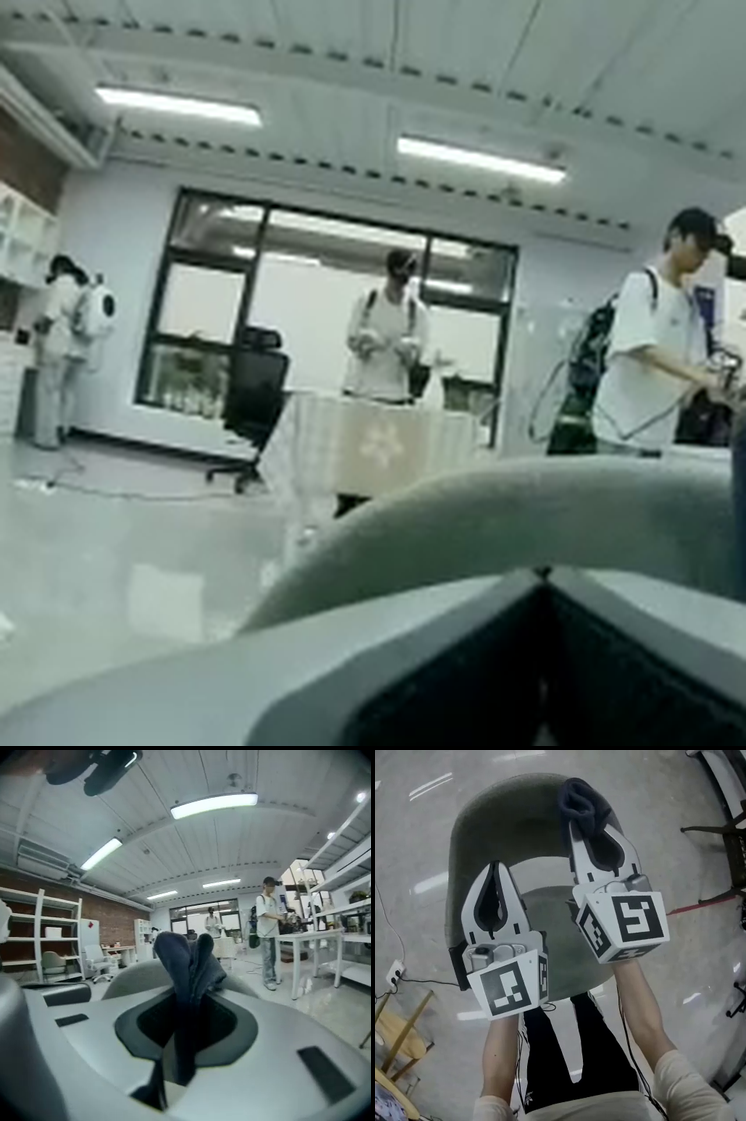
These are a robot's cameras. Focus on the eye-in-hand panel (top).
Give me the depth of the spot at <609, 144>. About 320.3 centimetres.
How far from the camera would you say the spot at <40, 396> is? The camera is 436.5 centimetres from the spot at <40, 396>.
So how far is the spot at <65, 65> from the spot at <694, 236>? The distance is about 464.0 centimetres.
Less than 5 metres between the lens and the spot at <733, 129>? yes
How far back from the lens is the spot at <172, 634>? About 170.9 centimetres.
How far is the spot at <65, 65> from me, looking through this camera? The depth is 377.3 centimetres.
